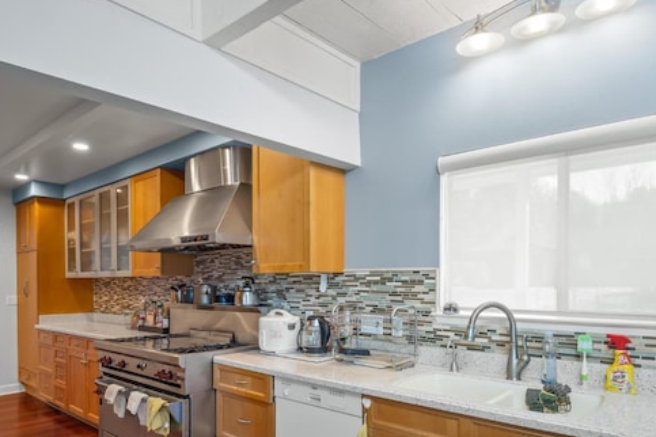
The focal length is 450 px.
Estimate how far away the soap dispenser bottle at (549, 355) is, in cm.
192.5
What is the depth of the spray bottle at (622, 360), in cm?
178.5
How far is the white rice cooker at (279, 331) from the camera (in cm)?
277.3
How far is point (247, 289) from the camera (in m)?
3.295
